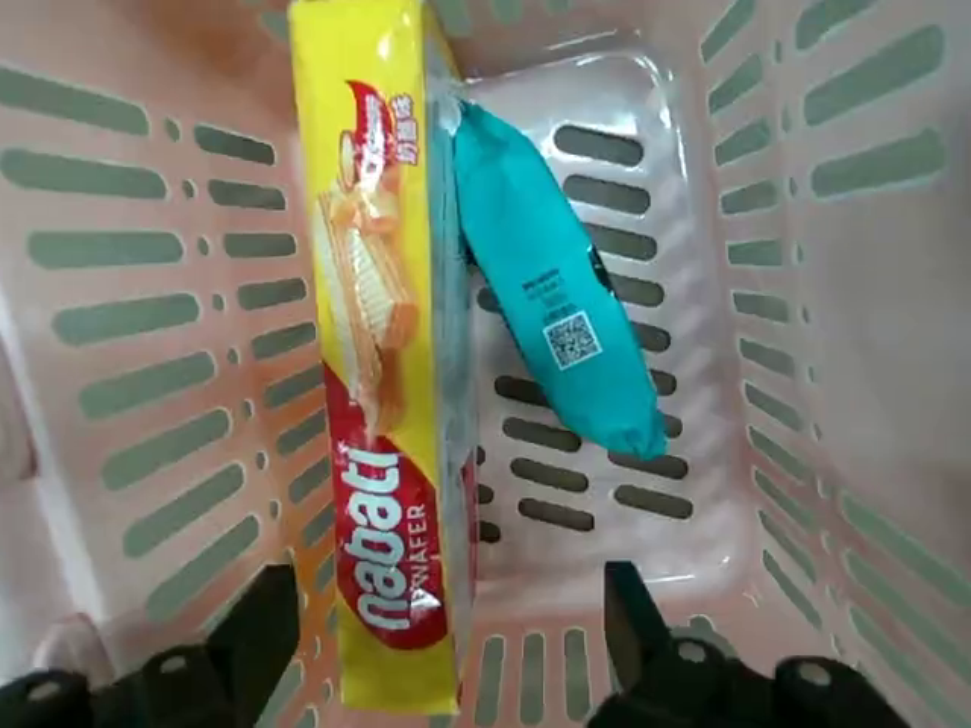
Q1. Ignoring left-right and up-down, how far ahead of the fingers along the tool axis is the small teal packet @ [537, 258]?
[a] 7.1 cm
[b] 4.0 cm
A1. [b] 4.0 cm

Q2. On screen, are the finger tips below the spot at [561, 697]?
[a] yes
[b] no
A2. [b] no

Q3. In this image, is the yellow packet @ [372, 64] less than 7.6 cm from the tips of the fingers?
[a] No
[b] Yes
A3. [a] No

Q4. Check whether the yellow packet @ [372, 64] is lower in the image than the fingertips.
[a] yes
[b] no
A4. [b] no

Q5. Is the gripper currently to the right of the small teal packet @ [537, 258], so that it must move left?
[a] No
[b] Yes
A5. [a] No

